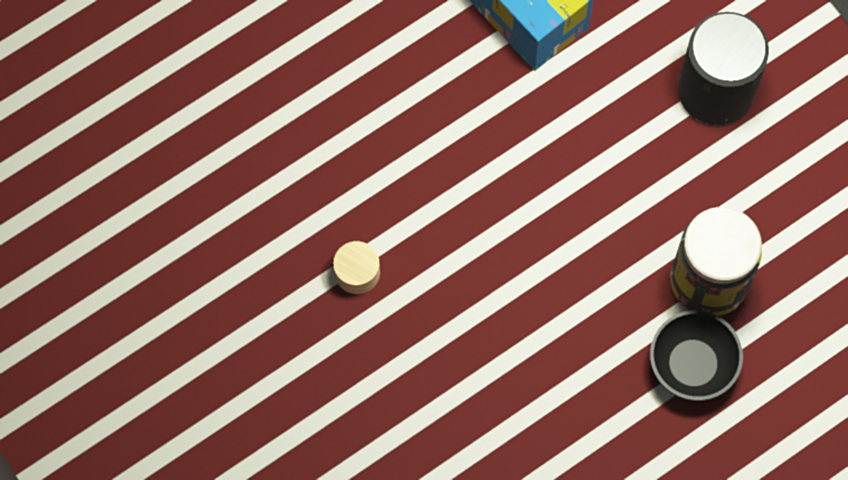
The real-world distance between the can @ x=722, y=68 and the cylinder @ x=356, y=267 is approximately 0.4 meters.
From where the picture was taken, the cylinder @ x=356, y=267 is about 2.2 meters away.
